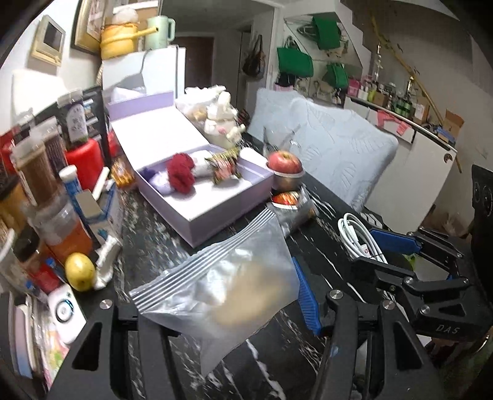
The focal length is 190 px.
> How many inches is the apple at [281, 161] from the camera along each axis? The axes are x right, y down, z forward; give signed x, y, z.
(3.1, -4.0, 15.6)
